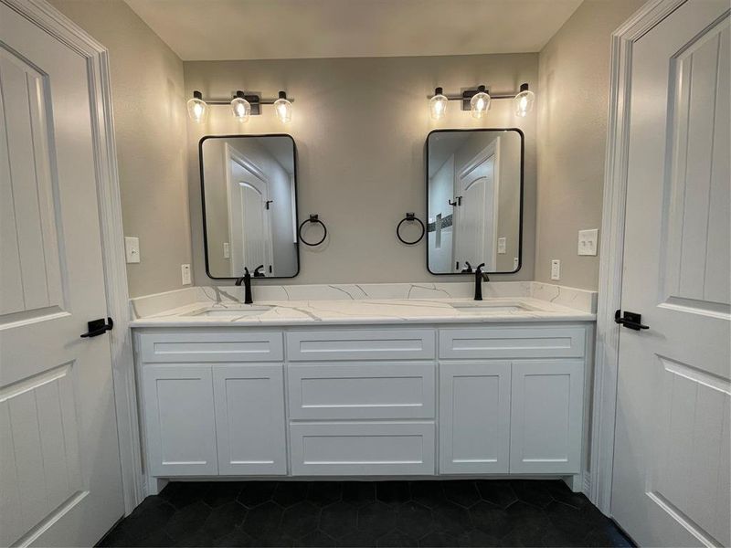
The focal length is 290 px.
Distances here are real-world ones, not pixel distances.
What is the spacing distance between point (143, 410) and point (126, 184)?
1.10 m

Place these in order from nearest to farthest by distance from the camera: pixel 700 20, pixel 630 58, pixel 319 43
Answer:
pixel 700 20 → pixel 630 58 → pixel 319 43

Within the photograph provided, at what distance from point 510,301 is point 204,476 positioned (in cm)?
191

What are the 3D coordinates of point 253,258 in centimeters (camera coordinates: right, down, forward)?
(-72, -10, 187)

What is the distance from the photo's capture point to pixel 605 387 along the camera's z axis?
1322mm

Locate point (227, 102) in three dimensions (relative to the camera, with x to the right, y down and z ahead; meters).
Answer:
(-0.86, -1.07, 1.81)

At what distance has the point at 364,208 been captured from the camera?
185 centimetres

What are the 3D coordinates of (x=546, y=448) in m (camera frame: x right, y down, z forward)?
(0.88, 0.85, 1.40)

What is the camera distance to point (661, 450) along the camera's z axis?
1090 mm

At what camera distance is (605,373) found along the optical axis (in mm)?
1319

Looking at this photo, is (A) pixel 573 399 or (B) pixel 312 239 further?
(B) pixel 312 239

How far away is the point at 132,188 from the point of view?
1406 millimetres

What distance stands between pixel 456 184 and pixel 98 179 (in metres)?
1.81

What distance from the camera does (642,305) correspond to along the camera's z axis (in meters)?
1.14

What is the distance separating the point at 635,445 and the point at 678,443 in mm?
191

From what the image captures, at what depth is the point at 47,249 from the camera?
3.44 feet

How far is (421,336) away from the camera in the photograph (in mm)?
1377

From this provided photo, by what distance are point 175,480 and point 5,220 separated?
1427 millimetres

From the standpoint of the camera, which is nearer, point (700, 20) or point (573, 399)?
point (700, 20)

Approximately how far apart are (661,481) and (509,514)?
608 mm

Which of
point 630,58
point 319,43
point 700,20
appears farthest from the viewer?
point 319,43

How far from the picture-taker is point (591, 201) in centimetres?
137
